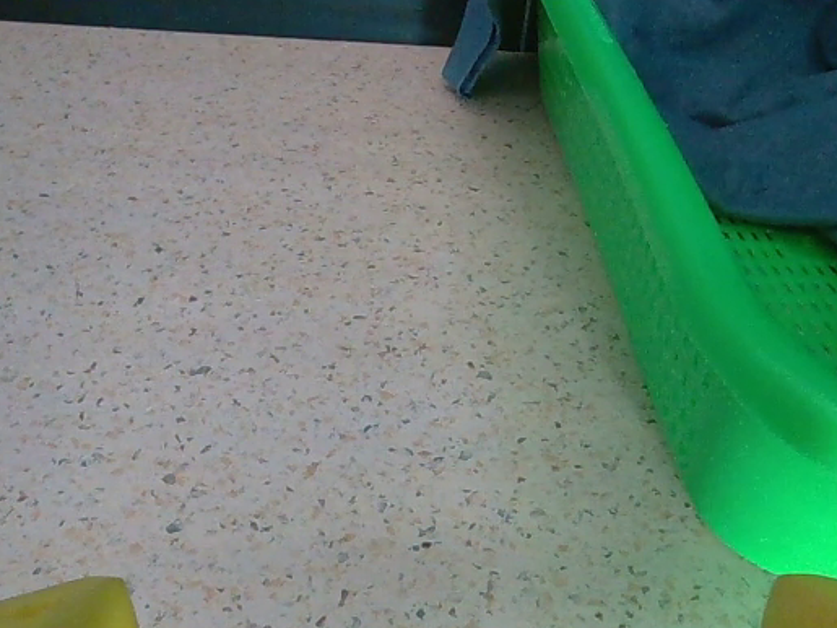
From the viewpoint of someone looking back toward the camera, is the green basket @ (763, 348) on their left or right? left
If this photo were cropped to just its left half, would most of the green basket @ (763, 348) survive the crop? no
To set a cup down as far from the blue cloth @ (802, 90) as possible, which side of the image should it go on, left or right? left
